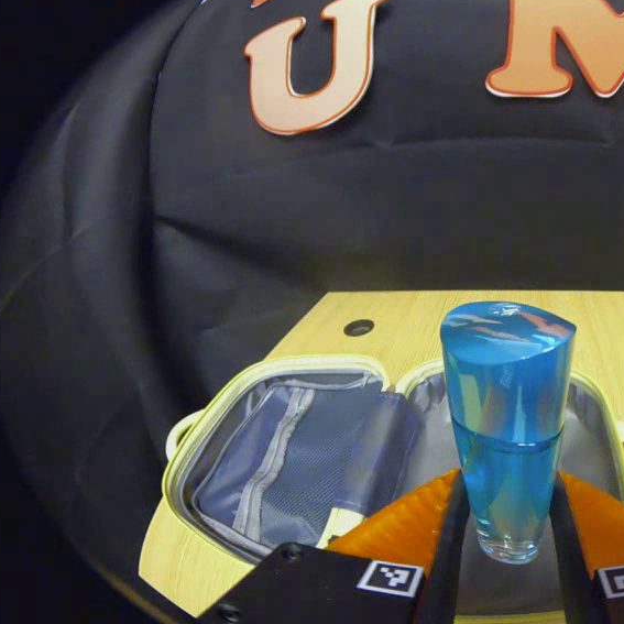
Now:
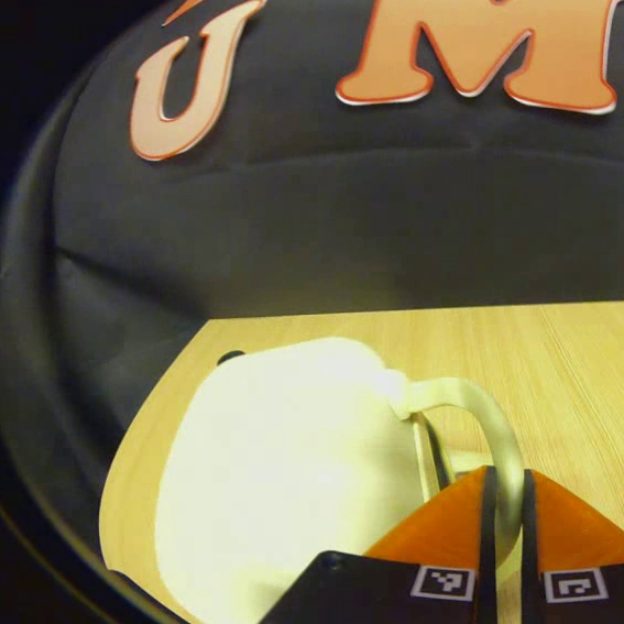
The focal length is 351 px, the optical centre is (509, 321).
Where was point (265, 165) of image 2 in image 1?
[401, 142]
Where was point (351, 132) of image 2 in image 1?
[495, 121]
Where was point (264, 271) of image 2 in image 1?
[385, 246]
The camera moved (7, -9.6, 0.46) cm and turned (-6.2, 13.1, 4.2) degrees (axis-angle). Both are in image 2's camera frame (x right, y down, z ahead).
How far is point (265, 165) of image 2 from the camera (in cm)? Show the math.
Match in image 1: (401, 142)
Lens distortion: too large to triangulate
Depth by eye ≈ 40.4 cm
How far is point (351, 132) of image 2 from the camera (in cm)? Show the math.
Match in image 1: (495, 121)
Lens distortion: too large to triangulate
Depth by eye ≈ 39.7 cm
